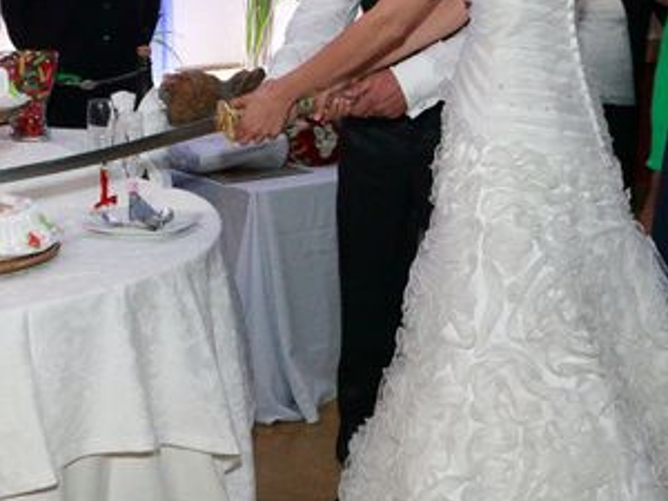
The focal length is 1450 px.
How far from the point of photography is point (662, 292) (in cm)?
272

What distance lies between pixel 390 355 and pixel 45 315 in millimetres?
1092

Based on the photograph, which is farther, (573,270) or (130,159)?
(130,159)

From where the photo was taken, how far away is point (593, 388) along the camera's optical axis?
249 cm

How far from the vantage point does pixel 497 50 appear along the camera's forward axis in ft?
8.17

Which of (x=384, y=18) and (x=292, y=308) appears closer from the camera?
(x=384, y=18)

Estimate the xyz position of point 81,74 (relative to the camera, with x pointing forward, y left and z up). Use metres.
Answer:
(4.14, 0.73, 0.50)

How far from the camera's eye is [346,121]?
3.07 metres

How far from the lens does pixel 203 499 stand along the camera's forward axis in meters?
2.69

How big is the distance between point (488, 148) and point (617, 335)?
1.49 ft

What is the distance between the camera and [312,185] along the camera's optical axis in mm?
4101

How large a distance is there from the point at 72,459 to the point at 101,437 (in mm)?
58

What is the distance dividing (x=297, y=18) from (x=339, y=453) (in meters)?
1.01

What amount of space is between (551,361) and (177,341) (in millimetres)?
636

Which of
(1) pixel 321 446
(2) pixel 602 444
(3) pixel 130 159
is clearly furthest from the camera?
(1) pixel 321 446

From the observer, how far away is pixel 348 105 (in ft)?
9.66

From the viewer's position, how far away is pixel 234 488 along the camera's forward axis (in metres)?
2.74

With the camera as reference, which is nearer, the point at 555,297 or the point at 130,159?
the point at 555,297

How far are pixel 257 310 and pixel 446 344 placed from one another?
164cm

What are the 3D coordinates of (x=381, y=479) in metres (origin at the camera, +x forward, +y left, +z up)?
(2.66, -0.09, -0.41)

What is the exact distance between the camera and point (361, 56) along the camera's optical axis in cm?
265

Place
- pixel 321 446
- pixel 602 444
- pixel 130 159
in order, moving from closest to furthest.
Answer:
1. pixel 602 444
2. pixel 130 159
3. pixel 321 446

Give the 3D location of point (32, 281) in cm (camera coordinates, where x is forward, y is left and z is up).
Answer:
(239, 50, -5)
